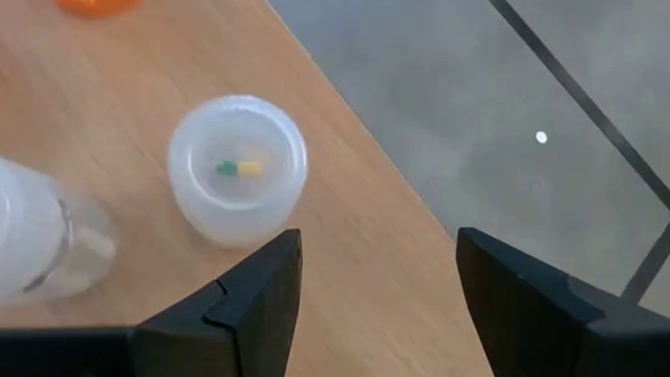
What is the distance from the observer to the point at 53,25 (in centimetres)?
14.3

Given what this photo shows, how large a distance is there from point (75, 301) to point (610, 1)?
2196 mm

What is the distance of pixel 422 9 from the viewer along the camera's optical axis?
1.347 m

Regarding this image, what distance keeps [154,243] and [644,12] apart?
2306mm

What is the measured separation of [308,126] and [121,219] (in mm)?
75

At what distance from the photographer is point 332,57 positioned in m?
1.222

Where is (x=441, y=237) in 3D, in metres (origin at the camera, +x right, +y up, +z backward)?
(0.044, -0.020, -0.163)

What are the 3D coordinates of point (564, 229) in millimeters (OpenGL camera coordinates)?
(795, -143, -1341)

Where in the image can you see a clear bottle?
[239, 166]

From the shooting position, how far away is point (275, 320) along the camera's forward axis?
3.13 inches

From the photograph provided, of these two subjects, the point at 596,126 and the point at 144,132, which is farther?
the point at 596,126

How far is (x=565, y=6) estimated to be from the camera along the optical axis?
62.47 inches

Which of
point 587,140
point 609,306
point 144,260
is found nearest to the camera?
point 609,306

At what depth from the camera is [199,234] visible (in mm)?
141

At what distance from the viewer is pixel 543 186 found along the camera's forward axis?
134.8cm

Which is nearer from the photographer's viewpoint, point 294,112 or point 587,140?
point 294,112

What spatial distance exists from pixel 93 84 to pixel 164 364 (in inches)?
5.30

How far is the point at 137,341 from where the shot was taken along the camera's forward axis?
0.037m
